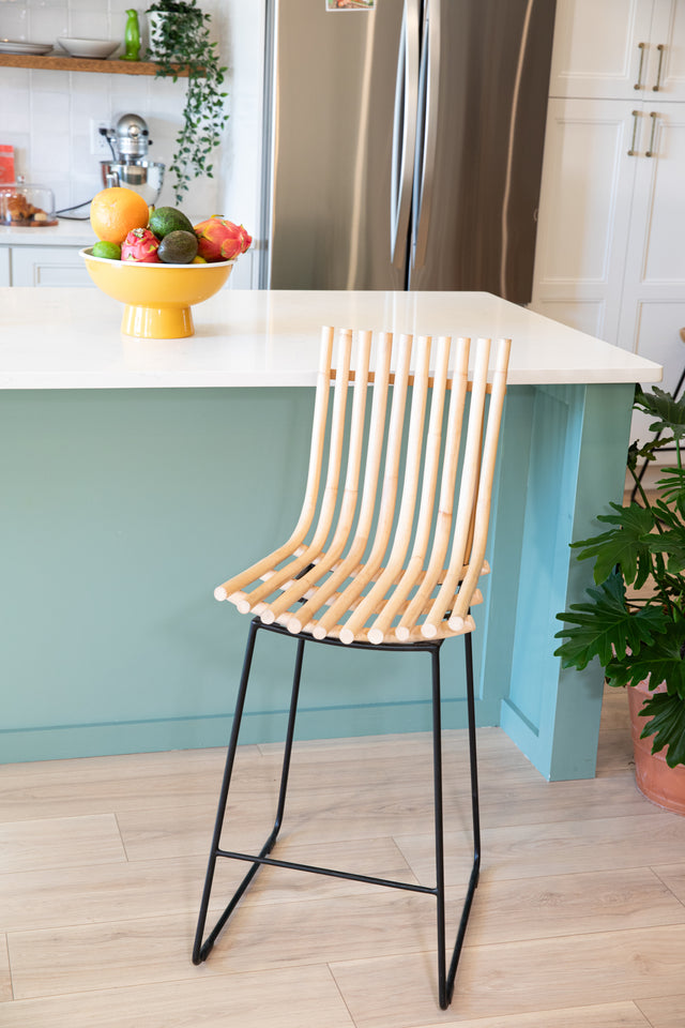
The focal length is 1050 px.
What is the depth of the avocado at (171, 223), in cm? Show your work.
Endpoints: (149, 226), (193, 226)
Actual size ≈ 7.8 cm
Size in the image = 193 − 149 = 44 px
Depth = focal length × actual size / size in the image = 1050 × 7.8 / 44 = 186.1 cm
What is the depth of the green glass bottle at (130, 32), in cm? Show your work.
Endpoints: (135, 9), (130, 60)
Actual size ≈ 19.1 cm
Size in the image = √((135 − 130)² + (60 − 9)²) = 51 px
Depth = focal length × actual size / size in the image = 1050 × 19.1 / 51 = 393.2 cm
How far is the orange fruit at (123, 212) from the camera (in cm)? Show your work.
Endpoints: (89, 215), (149, 215)
Actual size ≈ 10.6 cm
Size in the image = 149 − 89 = 60 px
Depth = focal length × actual size / size in the image = 1050 × 10.6 / 60 = 185.5 cm
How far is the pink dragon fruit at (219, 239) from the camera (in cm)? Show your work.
Endpoints: (197, 238), (252, 238)
Actual size ≈ 9.9 cm
Size in the image = 252 − 197 = 55 px
Depth = focal length × actual size / size in the image = 1050 × 9.9 / 55 = 189.0 cm
